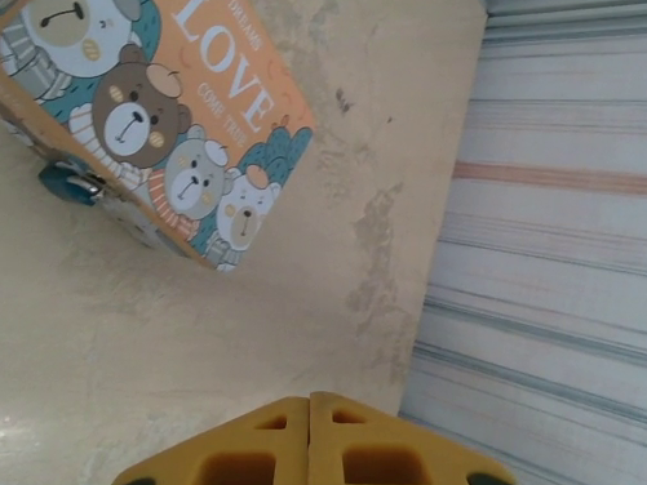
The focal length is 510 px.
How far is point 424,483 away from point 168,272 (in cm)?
31.7

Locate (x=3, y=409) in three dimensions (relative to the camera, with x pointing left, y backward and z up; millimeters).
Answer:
(182, -278, -95)

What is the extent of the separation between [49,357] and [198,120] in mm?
169

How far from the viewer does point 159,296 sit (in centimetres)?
35.6

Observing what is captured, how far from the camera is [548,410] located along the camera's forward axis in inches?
28.05

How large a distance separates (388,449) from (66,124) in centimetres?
19.7

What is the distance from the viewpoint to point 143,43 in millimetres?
232

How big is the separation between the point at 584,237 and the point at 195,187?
2.062 feet

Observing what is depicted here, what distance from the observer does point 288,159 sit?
33.4 centimetres

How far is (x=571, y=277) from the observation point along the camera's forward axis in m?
0.723

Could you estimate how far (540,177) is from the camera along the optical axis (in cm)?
76.6

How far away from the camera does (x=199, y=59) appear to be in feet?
0.852

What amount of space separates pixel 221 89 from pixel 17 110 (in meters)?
0.102

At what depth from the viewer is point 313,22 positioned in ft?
1.451

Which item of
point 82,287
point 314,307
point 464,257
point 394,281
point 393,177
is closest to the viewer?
point 82,287

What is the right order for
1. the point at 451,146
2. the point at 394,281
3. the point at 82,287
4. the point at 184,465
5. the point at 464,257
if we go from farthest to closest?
the point at 464,257 > the point at 451,146 > the point at 394,281 > the point at 82,287 > the point at 184,465

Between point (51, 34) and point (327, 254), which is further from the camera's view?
point (327, 254)

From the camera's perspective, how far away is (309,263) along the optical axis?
50.0cm

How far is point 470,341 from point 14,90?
712 millimetres

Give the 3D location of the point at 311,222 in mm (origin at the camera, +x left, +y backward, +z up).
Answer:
(12, -492, 20)

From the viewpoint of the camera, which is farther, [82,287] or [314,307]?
[314,307]

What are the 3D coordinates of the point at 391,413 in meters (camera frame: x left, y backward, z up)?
(-0.098, -0.730, -0.245)

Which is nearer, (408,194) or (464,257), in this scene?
(408,194)
